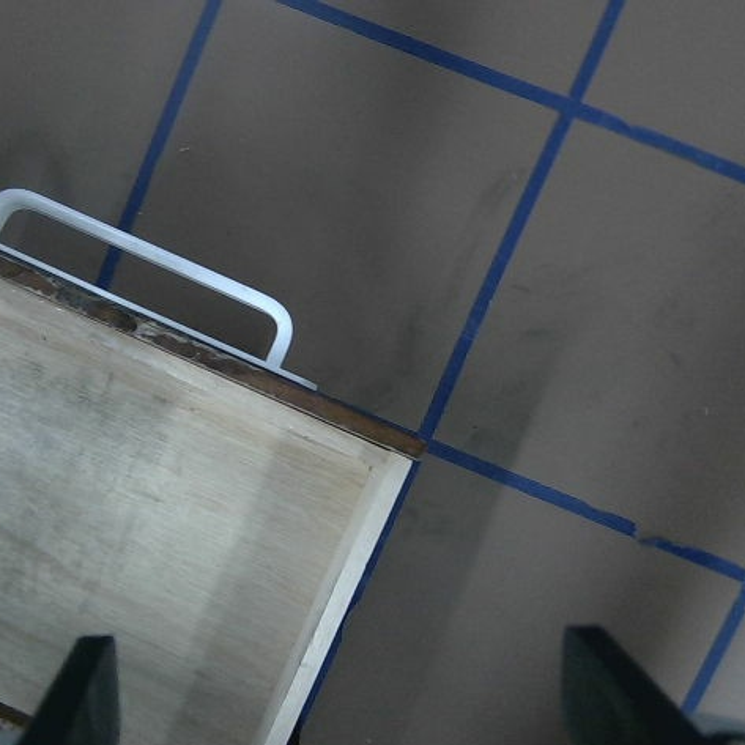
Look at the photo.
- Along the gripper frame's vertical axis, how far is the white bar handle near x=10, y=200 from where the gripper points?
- 12.5 cm up.
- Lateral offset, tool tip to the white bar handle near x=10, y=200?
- 14.6 cm left.
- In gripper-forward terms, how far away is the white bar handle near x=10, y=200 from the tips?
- Roughly 21.0 cm.
